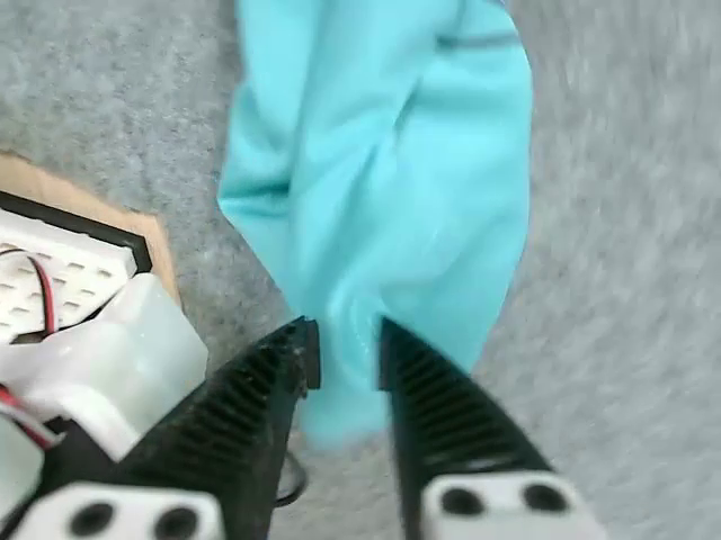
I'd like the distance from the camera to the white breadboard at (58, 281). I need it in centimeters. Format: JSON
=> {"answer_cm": 18.2}
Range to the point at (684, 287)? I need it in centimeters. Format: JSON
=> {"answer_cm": 25.2}
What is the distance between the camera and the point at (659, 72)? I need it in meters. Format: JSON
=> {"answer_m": 0.209}
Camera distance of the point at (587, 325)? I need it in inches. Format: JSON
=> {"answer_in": 9.9}
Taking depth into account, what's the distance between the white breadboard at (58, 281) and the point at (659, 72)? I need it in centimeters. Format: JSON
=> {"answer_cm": 24.6}
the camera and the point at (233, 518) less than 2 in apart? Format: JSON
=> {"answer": false}
